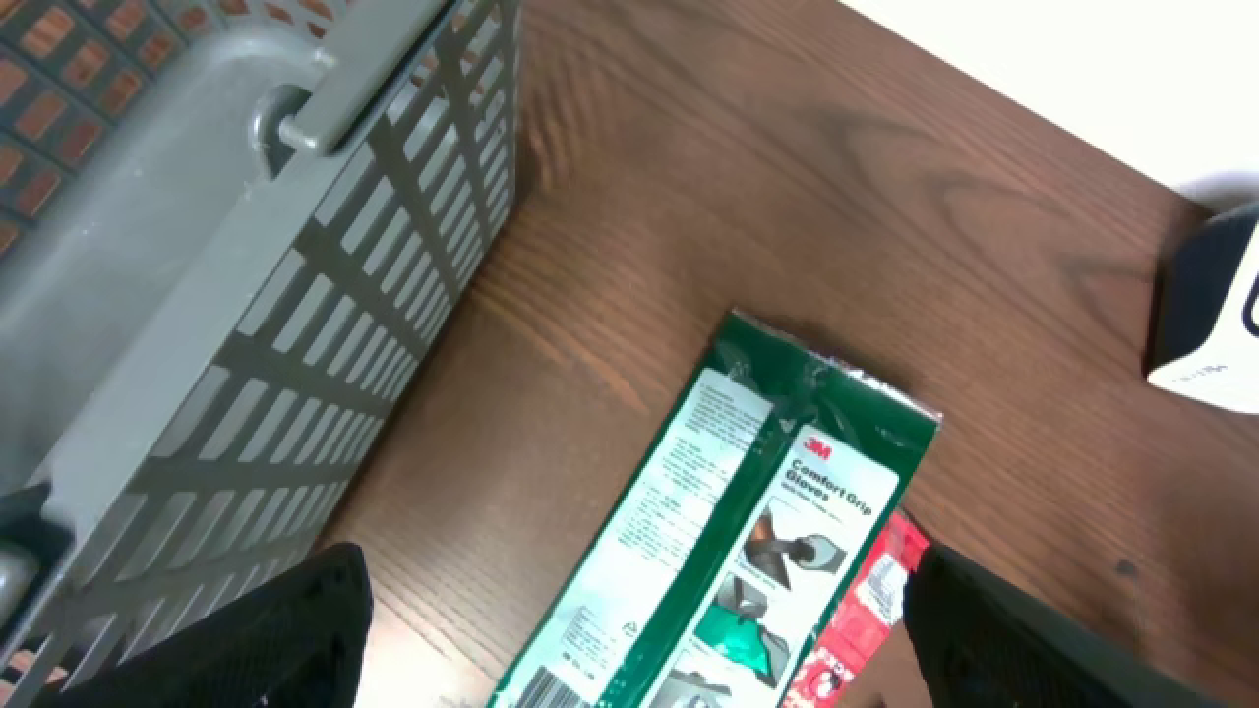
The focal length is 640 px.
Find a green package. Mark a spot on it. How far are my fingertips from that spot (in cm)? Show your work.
Where the fingertips would meet: at (627, 580), depth ≈ 9.5 cm
Green package: at (683, 620), depth ≈ 35.1 cm
Ahead = object depth - fingertip depth = 35.1 - 9.5 = 25.6 cm
Right of the fingertips ≈ 2.9 cm
Down from the fingertips ≈ 11.3 cm
Total distance = √(ahead² + right² + down²) = √(25.6² + 2.9² + 11.3²) = 28.1 cm
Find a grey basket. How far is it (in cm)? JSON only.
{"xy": [307, 236], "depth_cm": 17.6}
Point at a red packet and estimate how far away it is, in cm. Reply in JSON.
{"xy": [868, 612], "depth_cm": 35.9}
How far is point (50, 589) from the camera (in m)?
0.144
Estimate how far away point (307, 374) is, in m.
0.224
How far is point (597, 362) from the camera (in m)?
0.413
